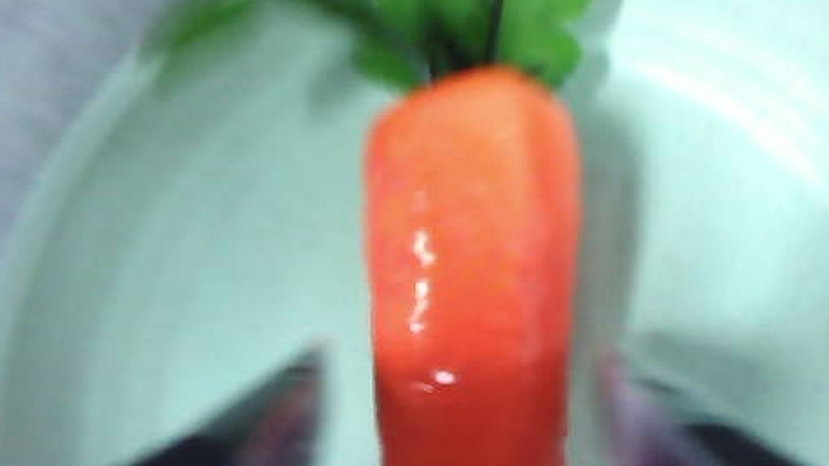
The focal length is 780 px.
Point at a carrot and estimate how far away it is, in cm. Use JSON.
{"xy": [470, 320], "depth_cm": 12.0}
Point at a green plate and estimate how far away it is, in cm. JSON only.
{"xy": [801, 233], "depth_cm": 14.8}
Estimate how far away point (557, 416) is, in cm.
12.4
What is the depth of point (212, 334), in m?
0.17
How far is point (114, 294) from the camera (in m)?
0.18
